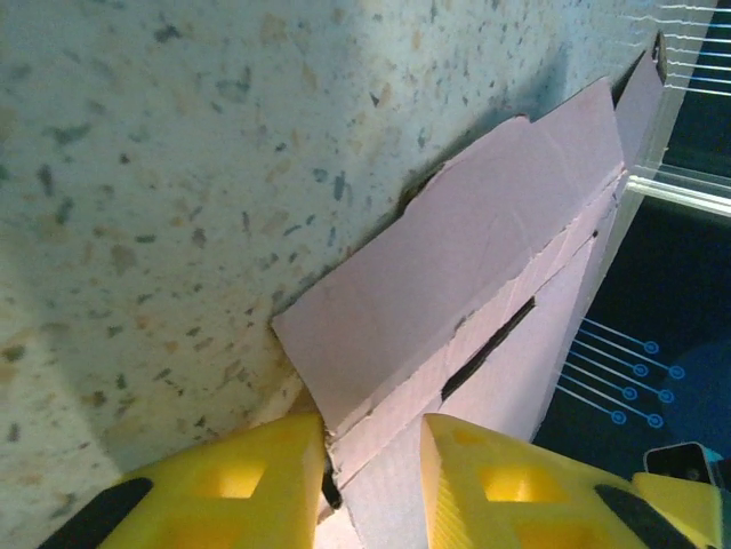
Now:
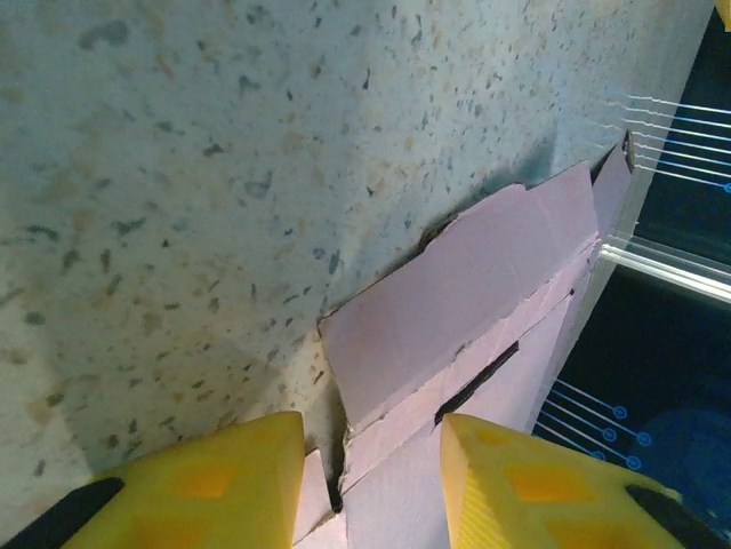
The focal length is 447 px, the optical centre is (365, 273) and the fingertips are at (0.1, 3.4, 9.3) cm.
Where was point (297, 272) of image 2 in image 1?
[296, 198]
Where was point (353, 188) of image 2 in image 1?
[354, 94]
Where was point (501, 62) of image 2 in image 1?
out of view
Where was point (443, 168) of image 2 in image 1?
[459, 74]
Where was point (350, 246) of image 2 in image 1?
[356, 167]
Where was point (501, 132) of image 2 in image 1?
[523, 31]
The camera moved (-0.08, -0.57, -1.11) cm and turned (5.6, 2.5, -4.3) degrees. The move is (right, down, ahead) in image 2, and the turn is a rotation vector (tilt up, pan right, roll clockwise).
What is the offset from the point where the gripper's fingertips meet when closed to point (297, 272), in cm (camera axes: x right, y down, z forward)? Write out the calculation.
Same point in image 1: (296, 198)
Lens distortion: small
Corrected for the turn = (296, 198) rotated by (-5.6, -2.5, 4.3) degrees = (281, 236)
Shift in y = 236 - 272 = -36 px
Pixels from centre = 236 - 273 = -37 px
Depth = (focal length * move down - pixels from centre * move ahead) / shift = (447 * (-0.57) - (-37) * (-1.11)) / (-36) = (-254.79 - 41.07) / (-36) = -295.86 / (-36) = 8.2 cm
Right of the camera = (x - centre x) * depth / focal length = (297 - 365) * 8.2 / 447 = -1.2 cm
Down from the camera = (y - centre y) * depth / focal length = (272 - 273) * 8.2 / 447 = 0.0 cm
Offset = (right, down, depth) - fingertips = (-1.2, 0.0, 8.2) - (0.1, 3.4, 9.3) = (-1.3, -3.4, -1.1) cm
Would closing now pinch that exact spot? no
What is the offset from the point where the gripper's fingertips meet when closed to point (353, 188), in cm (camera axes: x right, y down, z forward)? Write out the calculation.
Same point in image 1: (354, 94)
Lens distortion: small
Corrected for the turn = (354, 94) rotated by (-5.6, -2.5, 4.3) degrees = (347, 142)
Shift in y = 142 - 188 = -46 px
Pixels from centre = 142 - 273 = -131 px
Depth = (focal length * move down - pixels from centre * move ahead) / shift = (447 * (-0.57) - (-131) * (-1.11)) / (-46) = (-254.79 - 145.41) / (-46) = -400.2 / (-46) = 8.7 cm
Right of the camera = (x - centre x) * depth / focal length = (353 - 365) * 8.7 / 447 = -0.2 cm
Down from the camera = (y - centre y) * depth / focal length = (188 - 273) * 8.7 / 447 = -1.7 cm
Offset = (right, down, depth) - fingertips = (-0.2, -1.7, 8.7) - (0.1, 3.4, 9.3) = (-0.3, -5.1, -0.6) cm
Would closing now pinch that exact spot? no
